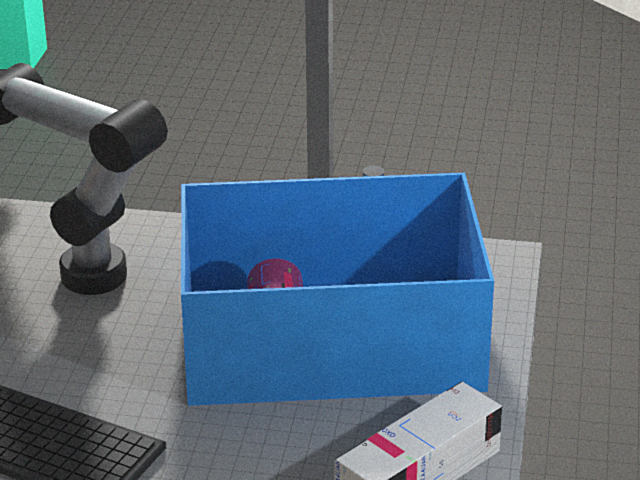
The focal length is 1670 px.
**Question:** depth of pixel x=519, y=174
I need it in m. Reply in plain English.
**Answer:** I'd estimate 4.23 m.

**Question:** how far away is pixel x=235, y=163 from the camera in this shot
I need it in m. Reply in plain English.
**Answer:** Its depth is about 4.29 m.

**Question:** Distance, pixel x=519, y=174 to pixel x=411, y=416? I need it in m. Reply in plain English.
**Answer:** That's roughly 2.33 m.

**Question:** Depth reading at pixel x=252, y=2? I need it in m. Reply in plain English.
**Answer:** Around 5.12 m.

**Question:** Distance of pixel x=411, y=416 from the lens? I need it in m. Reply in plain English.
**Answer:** Around 1.96 m.

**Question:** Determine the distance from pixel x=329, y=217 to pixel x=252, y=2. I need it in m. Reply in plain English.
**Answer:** Roughly 2.95 m.

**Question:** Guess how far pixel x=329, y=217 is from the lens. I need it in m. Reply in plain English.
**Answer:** Close to 2.26 m.

